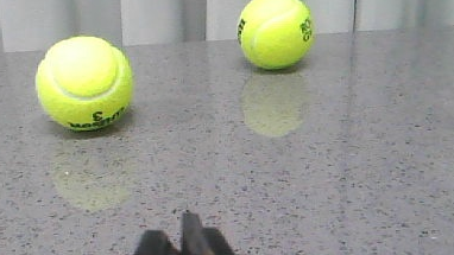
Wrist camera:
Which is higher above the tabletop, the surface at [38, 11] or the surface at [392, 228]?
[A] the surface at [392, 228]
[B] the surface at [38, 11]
B
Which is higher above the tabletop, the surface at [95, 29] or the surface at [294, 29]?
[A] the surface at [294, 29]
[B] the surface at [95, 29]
A
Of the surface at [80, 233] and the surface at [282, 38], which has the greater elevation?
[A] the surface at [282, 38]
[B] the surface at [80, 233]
A
